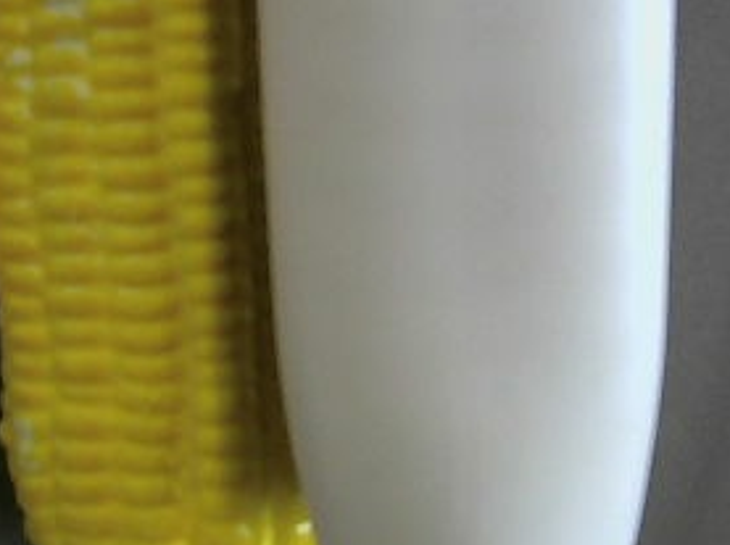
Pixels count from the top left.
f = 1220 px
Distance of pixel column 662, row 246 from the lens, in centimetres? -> 10.9
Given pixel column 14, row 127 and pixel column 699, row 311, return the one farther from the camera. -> pixel column 699, row 311
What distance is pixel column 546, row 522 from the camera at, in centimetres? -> 10.5
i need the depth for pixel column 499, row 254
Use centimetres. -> 10.3
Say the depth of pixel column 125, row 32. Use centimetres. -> 13.3
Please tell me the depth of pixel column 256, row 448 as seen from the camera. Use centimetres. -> 14.0
